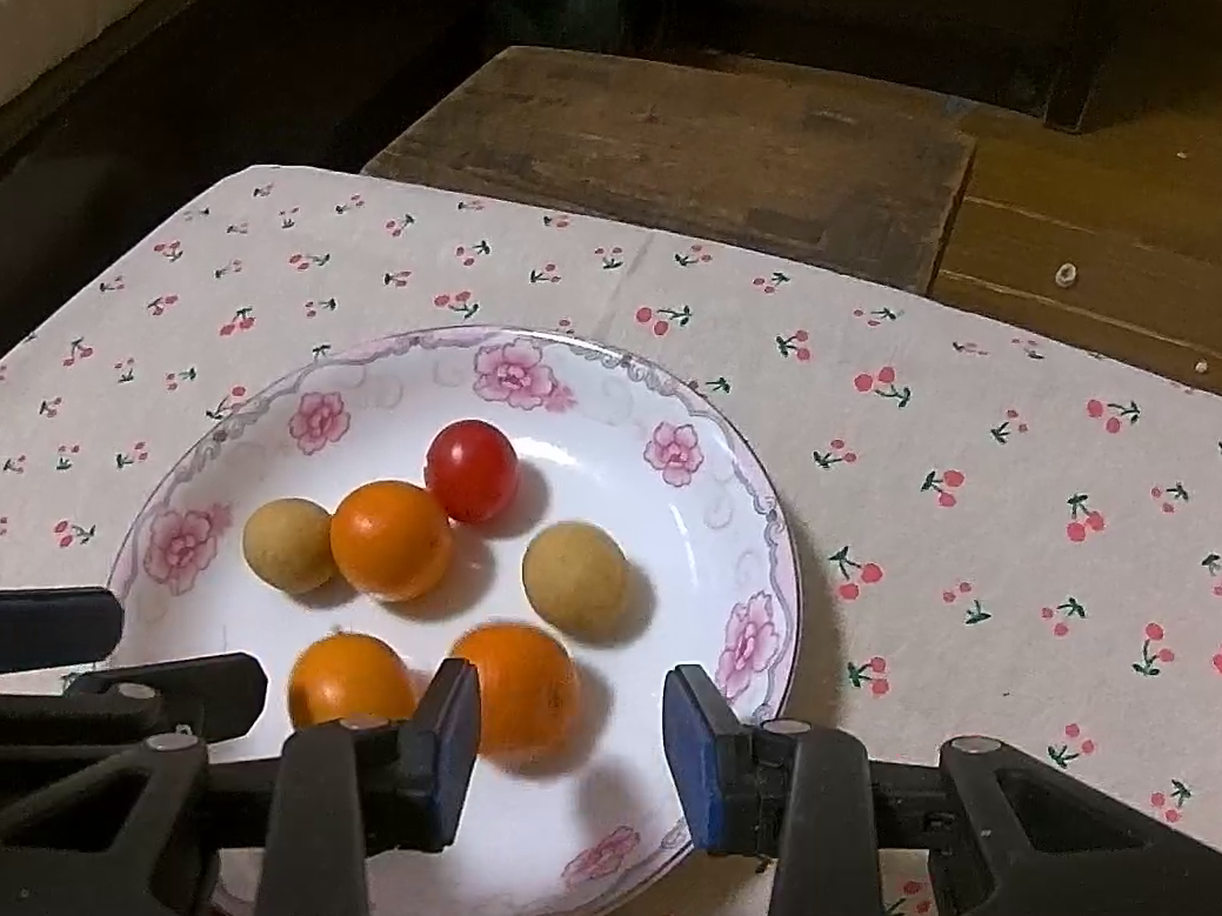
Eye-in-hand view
Input: If the image were mirrored left to right before planning, on which side, left or right, would the orange seen at <391, 535> appear?
Output: right
Input: If the wrist turned the camera toward the orange seen at <391, 535>, would it be turning left or right?
Output: left
